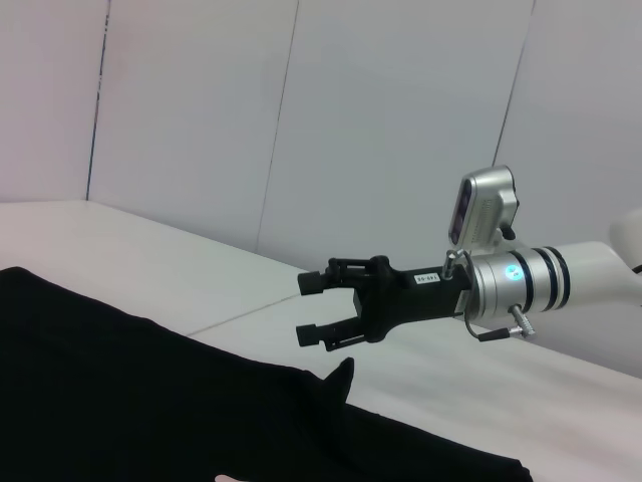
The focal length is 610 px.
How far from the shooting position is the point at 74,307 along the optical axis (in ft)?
2.173

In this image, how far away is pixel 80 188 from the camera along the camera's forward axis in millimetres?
1137

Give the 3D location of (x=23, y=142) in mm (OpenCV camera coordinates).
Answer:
(-484, -170, 1029)

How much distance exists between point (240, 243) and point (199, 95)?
0.260 m

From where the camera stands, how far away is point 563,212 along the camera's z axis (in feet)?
2.799

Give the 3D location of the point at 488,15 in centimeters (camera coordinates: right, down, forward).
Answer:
(24.2, -31.8, 85.8)

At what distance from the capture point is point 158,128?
108.0cm

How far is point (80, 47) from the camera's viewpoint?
1.049 metres

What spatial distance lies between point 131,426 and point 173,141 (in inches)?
27.28

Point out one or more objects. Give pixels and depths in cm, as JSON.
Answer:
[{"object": "shirt", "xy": [151, 403], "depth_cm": 50.7}]

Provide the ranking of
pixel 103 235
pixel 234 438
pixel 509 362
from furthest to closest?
pixel 103 235, pixel 509 362, pixel 234 438

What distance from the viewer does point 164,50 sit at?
1051 millimetres

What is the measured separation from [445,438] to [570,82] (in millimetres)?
528

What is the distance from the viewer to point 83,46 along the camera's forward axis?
1052 millimetres

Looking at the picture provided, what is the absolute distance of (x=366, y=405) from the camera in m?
0.586

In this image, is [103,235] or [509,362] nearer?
[509,362]

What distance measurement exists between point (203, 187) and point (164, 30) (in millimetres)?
271
